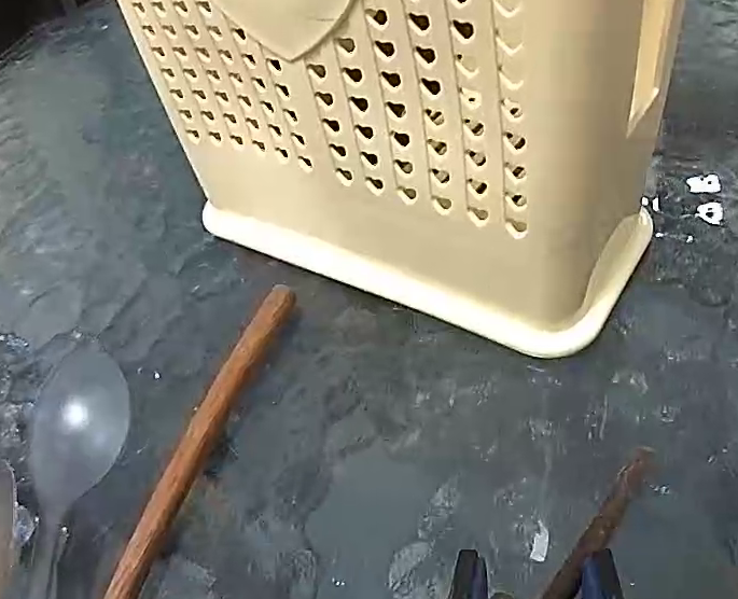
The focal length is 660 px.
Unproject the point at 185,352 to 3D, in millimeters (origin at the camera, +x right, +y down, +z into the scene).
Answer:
(-53, 14, 184)

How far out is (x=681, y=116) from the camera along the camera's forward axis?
0.721 feet

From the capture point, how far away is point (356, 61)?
124mm

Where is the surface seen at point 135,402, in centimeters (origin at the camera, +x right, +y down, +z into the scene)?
(-6.7, 2.6, 17.7)

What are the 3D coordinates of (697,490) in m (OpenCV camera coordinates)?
(0.071, 0.041, 0.127)

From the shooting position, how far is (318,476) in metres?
0.15

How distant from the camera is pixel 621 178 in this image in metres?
0.14

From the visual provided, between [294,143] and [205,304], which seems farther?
[205,304]

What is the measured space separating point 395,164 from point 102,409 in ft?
0.35

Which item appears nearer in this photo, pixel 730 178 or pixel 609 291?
pixel 609 291

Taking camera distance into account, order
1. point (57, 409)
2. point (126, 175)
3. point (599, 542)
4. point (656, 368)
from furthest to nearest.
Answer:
point (126, 175) → point (57, 409) → point (656, 368) → point (599, 542)

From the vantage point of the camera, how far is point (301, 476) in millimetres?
151

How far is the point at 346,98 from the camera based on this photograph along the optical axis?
134 millimetres

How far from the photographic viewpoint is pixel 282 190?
6.93 inches

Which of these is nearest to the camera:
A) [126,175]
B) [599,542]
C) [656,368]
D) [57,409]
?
[599,542]

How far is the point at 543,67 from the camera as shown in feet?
0.33

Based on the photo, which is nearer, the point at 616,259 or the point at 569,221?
the point at 569,221

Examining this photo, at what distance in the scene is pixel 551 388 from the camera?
15.3cm

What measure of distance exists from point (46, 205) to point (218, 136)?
4.95 inches

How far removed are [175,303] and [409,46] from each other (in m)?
0.12

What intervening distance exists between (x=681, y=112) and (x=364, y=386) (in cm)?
15.8

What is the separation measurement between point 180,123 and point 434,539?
0.435ft

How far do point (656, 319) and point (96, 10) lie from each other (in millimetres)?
460
